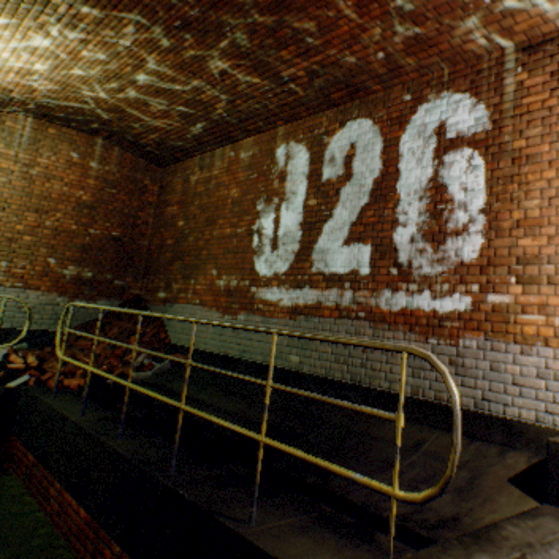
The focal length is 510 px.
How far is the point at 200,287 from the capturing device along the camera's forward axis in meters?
9.66

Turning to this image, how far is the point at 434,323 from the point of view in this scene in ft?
17.4

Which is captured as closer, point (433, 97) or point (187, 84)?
point (433, 97)

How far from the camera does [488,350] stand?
15.6 feet

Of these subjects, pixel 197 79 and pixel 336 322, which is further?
pixel 197 79

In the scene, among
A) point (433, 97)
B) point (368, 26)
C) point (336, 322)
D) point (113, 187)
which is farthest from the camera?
point (113, 187)

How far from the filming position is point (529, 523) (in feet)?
10.6

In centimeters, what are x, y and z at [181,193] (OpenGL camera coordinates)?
(-200, 186, -1098)

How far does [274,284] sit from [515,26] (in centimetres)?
479

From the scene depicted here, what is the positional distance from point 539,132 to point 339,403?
3311 mm

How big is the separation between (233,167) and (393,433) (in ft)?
19.2

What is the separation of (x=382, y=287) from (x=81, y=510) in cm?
402

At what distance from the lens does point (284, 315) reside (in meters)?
7.48

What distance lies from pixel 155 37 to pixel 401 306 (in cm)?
464

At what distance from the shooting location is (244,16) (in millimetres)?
5700

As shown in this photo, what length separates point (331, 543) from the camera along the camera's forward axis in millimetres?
3526

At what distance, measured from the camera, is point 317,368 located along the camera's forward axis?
6.75 metres

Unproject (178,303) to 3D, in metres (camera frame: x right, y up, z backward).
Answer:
(-1.86, -0.39, -10.29)

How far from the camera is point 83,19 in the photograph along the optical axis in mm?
6259

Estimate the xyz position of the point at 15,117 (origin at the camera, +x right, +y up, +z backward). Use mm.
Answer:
(-5033, 3204, -10418)

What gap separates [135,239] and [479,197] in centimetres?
859

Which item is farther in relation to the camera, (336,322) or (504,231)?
(336,322)

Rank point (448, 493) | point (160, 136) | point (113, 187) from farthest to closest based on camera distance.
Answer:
point (113, 187) > point (160, 136) > point (448, 493)
